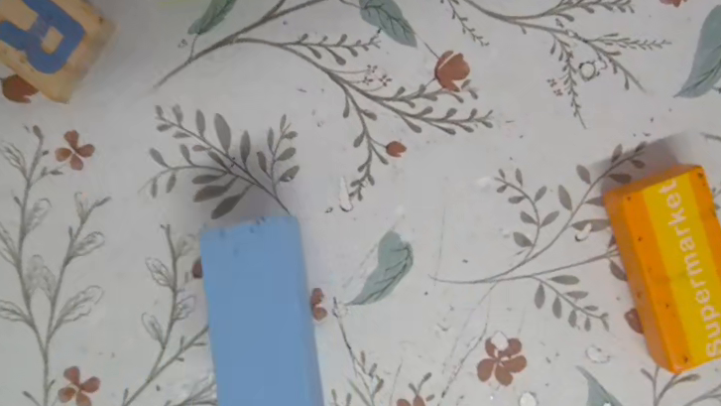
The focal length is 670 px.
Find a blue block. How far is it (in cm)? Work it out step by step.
Location: (262, 327)
Edge pixels: (209, 340), (313, 327)
Apparent size = √((313 - 209)² + (340 - 327)²) = 105 px
Real size ≈ 3.1 cm
Depth = focal length × real size / apparent size = 670 × 3.1 / 105 = 19.8 cm
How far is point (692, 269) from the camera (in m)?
0.213
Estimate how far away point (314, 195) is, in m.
0.226
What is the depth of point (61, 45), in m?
0.209
